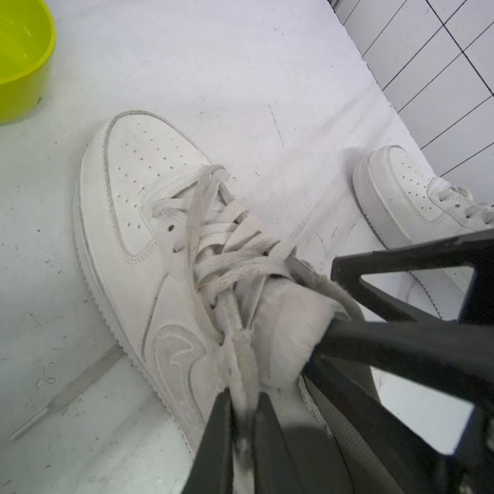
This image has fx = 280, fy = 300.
Query: Give me the fingertip distance to the shoe at (217, 311).
Result: 3.0 cm
